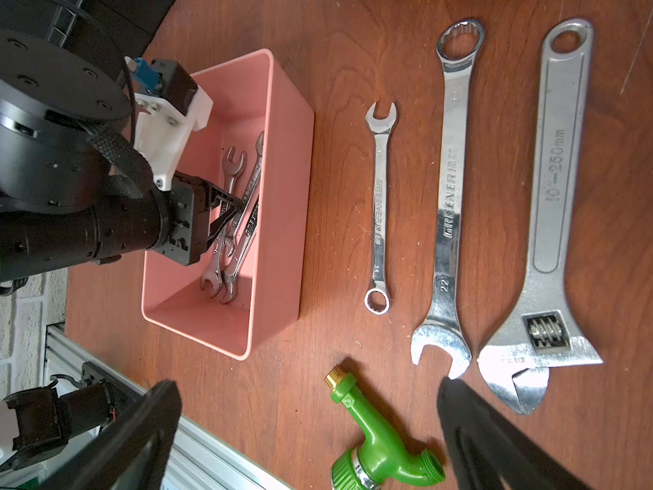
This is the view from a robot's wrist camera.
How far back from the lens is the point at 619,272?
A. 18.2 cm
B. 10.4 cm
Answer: A
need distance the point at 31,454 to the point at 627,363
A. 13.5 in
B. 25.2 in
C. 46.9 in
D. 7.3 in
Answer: B
